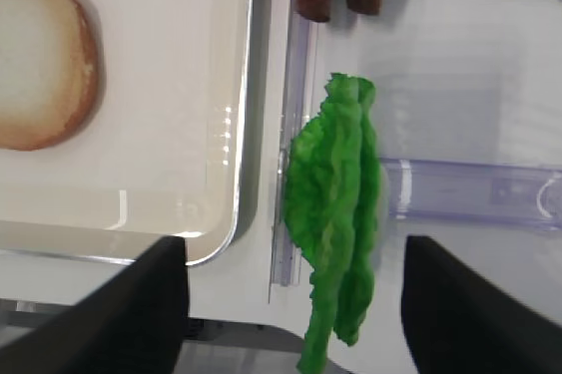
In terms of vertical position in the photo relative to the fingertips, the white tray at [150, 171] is further up.
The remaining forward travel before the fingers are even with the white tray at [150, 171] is 153 mm.
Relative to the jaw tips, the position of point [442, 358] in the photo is lower.
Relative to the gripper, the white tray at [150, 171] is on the left.
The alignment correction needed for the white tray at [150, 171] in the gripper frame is 82 mm to the left and 35 mm down.
